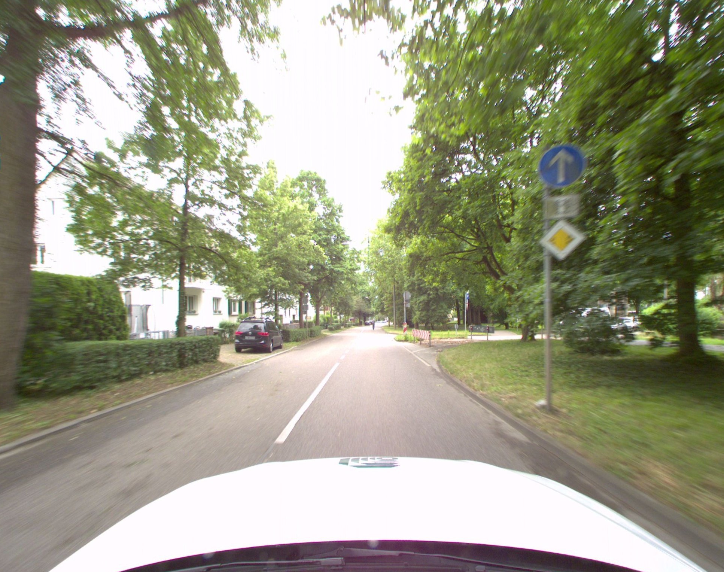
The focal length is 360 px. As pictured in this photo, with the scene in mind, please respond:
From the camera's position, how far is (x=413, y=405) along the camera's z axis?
20.6 feet

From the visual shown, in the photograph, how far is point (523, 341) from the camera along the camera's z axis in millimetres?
17654

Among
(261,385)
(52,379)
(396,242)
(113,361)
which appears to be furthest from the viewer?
(396,242)

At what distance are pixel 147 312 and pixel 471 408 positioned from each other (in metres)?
20.5

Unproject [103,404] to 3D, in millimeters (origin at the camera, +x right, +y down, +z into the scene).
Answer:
(-4464, 2028, 6127)

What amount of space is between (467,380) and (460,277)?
1516cm

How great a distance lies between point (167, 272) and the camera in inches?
519

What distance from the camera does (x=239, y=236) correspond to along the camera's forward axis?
13.6 meters

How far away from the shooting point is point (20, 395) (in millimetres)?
5334

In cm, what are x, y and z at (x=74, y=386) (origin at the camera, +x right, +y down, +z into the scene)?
(-504, 174, 626)

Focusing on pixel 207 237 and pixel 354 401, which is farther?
pixel 207 237

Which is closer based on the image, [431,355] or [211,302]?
[431,355]

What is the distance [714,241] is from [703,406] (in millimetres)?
2625

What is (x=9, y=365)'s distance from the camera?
5.09 metres

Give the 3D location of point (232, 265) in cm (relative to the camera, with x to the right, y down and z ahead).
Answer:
(-479, -73, 1355)

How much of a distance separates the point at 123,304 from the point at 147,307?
5.17 meters

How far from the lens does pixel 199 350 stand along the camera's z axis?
36.9ft

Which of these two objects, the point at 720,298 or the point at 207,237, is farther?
the point at 207,237

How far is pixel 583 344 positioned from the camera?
11860 mm

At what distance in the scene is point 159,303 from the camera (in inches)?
837

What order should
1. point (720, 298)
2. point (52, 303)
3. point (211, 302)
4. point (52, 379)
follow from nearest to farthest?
point (720, 298) → point (52, 379) → point (52, 303) → point (211, 302)

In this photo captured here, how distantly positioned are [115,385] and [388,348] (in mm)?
14056

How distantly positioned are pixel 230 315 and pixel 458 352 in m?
23.6
